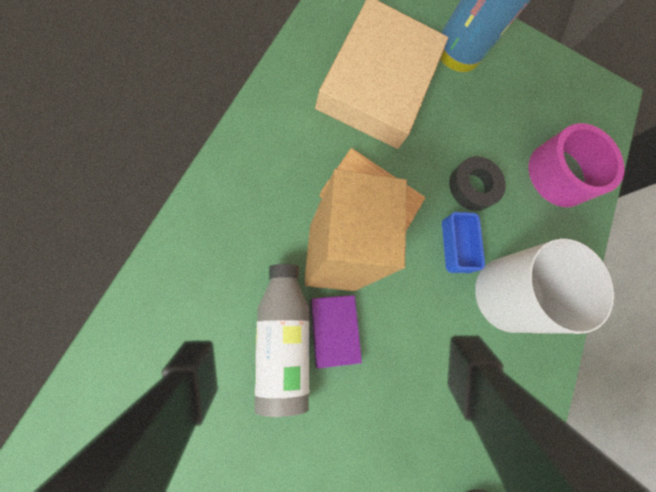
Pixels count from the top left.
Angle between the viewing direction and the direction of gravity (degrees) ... 17°
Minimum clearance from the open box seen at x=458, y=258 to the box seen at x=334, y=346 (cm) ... 11.9 cm
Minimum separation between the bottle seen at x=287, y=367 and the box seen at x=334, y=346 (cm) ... 0.7 cm
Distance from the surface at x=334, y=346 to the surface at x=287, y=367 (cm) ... 6.2 cm
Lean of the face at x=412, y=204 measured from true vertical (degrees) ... 90°
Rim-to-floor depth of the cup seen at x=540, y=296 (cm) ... 8.8 cm
